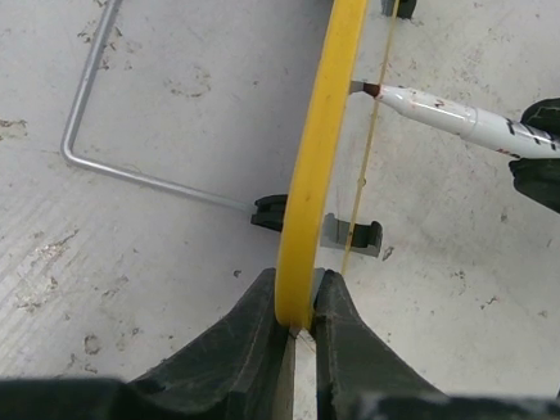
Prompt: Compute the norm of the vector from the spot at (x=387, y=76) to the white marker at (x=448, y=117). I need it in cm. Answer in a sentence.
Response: The 3D distance between the spot at (x=387, y=76) and the white marker at (x=448, y=117) comes to 20.7 centimeters.

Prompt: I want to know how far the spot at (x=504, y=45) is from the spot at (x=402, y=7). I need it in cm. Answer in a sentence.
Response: The Euclidean distance from the spot at (x=504, y=45) to the spot at (x=402, y=7) measures 9.0 centimeters.

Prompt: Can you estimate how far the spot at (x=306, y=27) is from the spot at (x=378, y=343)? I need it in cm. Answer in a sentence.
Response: The distance from the spot at (x=378, y=343) to the spot at (x=306, y=27) is 27.3 centimeters.

